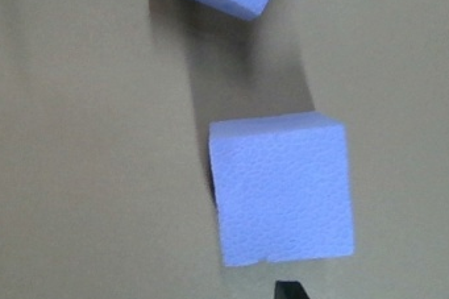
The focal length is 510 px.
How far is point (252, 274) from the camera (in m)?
0.293
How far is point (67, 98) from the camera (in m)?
0.290
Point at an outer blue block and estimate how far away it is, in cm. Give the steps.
Pixel: (279, 167)
Edges: (215, 194), (347, 182)
Span in pixels = √((347 - 215)² + (194 - 182)²) = 133 px
Real span ≈ 5.8 cm
Depth = focal length · real span / span in pixels = 510 · 5.8 / 133 = 22.2 cm
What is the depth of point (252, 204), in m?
0.226
